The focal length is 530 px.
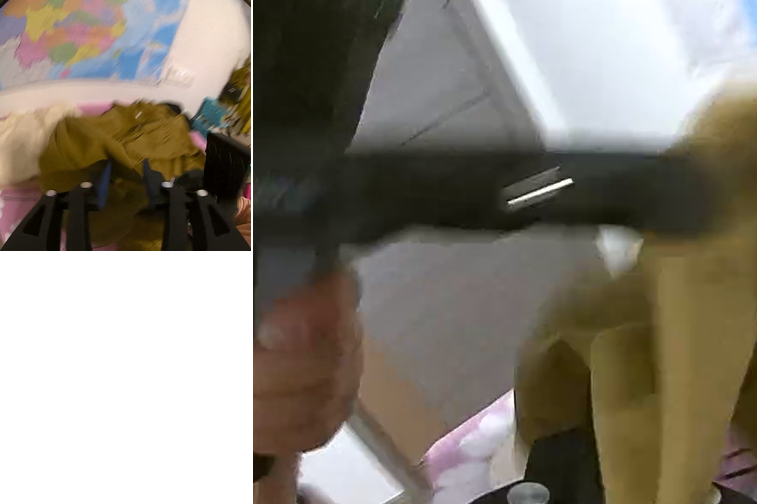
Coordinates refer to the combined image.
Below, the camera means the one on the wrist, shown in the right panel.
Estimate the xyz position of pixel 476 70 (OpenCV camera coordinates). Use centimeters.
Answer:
(-9.1, -50.6, 143.3)

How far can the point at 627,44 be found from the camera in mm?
837

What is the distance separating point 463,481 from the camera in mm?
406

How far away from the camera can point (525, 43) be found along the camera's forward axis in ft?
4.351

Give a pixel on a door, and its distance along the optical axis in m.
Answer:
(430,51), 1.410 m

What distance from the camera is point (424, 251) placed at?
1.538m

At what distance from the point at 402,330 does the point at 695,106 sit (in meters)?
1.125

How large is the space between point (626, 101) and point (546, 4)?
1.016 feet

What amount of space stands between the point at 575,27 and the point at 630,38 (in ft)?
0.672

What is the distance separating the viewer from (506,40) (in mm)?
1417

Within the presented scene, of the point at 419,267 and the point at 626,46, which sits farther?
the point at 419,267

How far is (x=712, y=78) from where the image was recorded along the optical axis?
0.663 metres

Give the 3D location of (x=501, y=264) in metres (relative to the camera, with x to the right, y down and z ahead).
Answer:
(-0.012, 0.036, 1.565)

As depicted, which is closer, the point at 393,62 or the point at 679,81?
the point at 679,81

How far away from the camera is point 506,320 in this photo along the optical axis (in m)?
1.613

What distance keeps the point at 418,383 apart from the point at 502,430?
124.7 centimetres

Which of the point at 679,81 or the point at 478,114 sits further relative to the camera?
the point at 478,114

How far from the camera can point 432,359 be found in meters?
1.615
